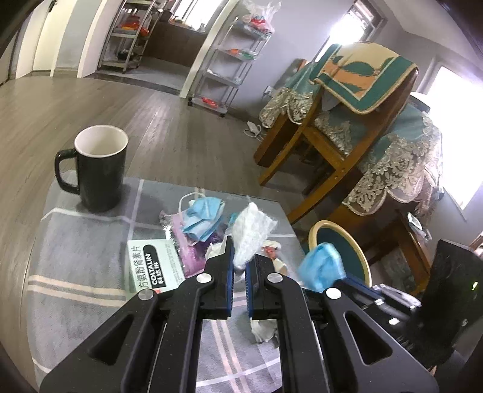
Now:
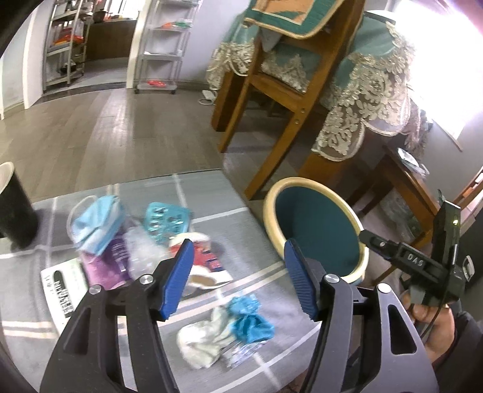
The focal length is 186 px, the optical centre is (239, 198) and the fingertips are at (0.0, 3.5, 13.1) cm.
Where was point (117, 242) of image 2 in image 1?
[215, 235]
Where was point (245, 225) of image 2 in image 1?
[294, 247]
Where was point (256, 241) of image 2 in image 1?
[301, 260]
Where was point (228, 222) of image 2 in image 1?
[284, 242]
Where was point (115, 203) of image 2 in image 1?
[222, 205]
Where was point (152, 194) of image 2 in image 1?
[233, 206]
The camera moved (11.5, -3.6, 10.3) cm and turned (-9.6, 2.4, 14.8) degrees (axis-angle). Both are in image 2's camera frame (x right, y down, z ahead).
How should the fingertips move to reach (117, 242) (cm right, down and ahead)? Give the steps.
Match in image 1: (215, 235)
Lens distortion: too large to triangulate
Depth by eye ≈ 19.5 cm
Right of the camera ≈ -15.4 cm
Down from the camera ≈ 5.7 cm
From the fingertips = (right, down, depth) - fingertips = (-15.4, 5.7, 19.5) - (0.0, 3.5, 13.1) = (-15.4, 2.2, 6.4) cm
Is that point where the fingertips would close? no
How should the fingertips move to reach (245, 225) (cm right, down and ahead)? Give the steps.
Match in image 1: (294, 247)
Lens distortion: too large to triangulate
Depth by eye ≈ 31.6 cm
Right of the camera = (x - centre x) · depth / focal length = (245 - 239) · 31.6 / 186 = 1.0 cm
Down from the camera = (y - centre y) · depth / focal length = (225 - 198) · 31.6 / 186 = 4.6 cm
From the fingertips = (right, down, depth) - fingertips = (1.0, 4.6, 31.6) - (0.0, 3.5, 13.1) = (1.0, 1.1, 18.5) cm
Is that point where the fingertips would close? no
